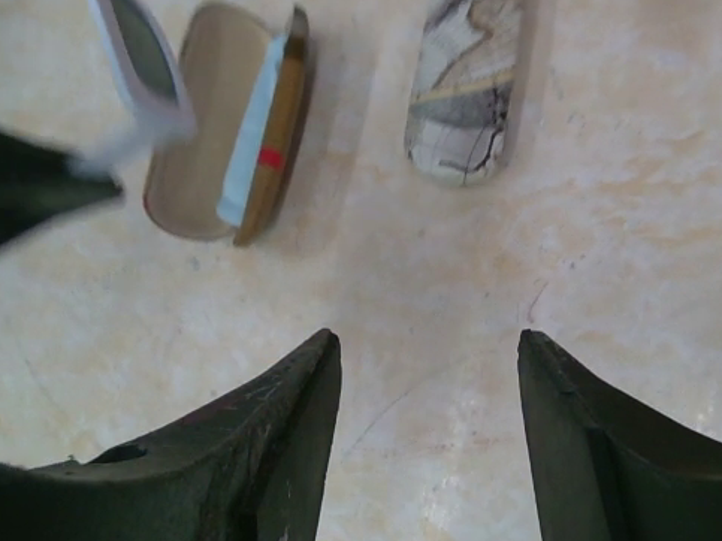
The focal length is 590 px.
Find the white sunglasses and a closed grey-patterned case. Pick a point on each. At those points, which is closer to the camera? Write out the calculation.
White sunglasses: at (135, 41), depth ≈ 22.5 cm
Closed grey-patterned case: at (470, 60), depth ≈ 34.6 cm
Compare the depths: 22.5 < 34.6
Closer: white sunglasses
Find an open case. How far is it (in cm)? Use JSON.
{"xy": [216, 121], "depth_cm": 39.5}
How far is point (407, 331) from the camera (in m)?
0.36
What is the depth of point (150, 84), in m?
0.22
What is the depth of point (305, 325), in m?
0.38
